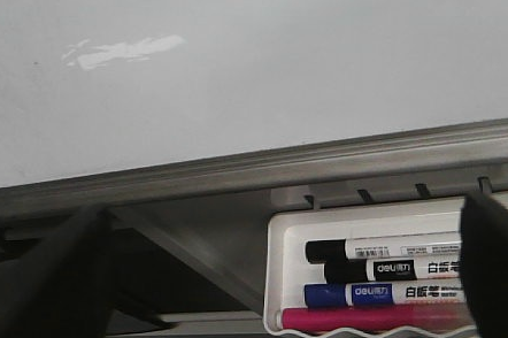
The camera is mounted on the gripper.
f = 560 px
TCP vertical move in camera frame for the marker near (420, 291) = down
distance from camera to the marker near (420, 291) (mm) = 373
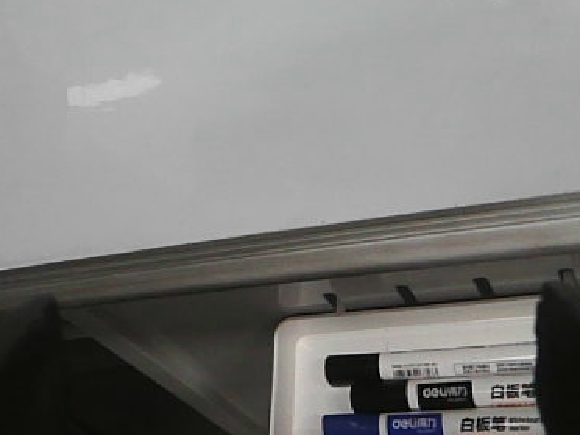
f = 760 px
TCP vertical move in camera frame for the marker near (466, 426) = down
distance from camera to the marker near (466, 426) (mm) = 378
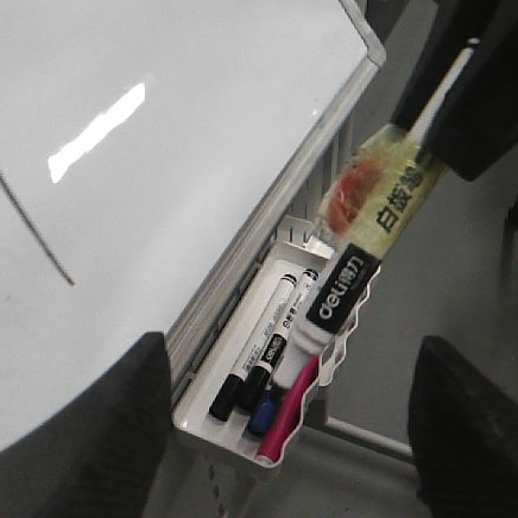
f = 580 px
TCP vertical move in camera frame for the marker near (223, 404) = down
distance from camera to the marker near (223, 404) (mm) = 446
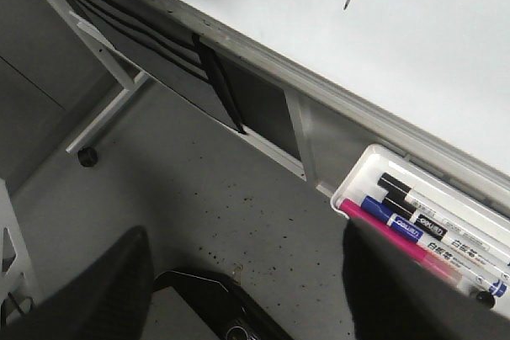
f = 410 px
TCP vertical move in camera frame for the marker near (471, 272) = down
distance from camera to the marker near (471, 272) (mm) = 384
